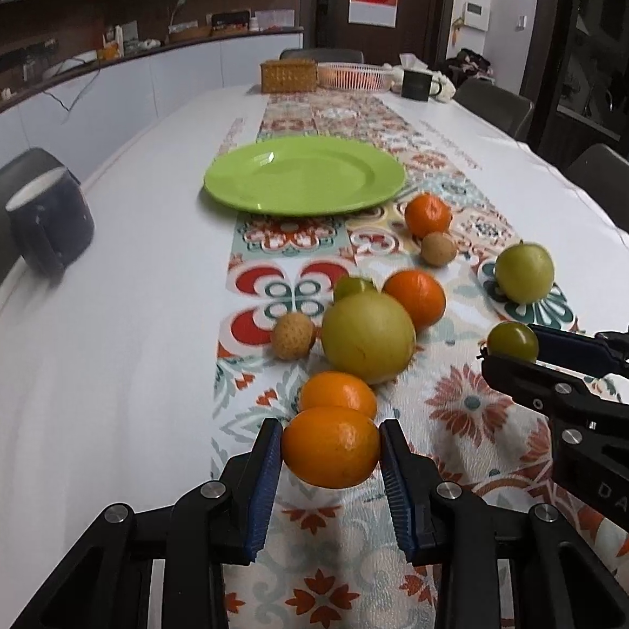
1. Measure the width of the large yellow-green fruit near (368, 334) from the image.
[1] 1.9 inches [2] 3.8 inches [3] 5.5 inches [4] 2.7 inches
1
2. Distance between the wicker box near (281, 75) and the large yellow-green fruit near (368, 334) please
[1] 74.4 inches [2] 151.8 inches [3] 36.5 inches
3
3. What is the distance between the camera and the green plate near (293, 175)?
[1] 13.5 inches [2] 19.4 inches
1
